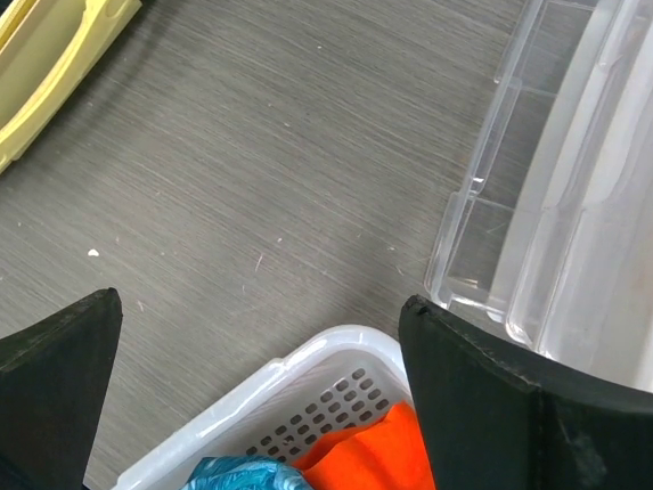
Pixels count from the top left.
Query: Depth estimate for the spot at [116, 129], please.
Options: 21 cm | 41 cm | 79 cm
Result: 41 cm
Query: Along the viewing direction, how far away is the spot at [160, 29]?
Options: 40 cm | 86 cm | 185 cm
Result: 40 cm
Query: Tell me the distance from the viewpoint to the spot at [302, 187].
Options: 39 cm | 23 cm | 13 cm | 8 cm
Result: 39 cm
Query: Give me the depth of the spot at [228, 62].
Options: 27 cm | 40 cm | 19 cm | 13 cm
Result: 40 cm
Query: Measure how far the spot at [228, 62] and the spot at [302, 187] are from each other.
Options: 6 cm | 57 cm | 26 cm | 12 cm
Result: 12 cm
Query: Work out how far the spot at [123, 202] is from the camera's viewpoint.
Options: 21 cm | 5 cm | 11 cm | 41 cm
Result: 41 cm
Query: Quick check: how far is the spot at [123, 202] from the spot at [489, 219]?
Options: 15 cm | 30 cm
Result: 30 cm
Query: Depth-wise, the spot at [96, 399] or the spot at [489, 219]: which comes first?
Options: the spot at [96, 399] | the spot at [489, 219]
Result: the spot at [96, 399]
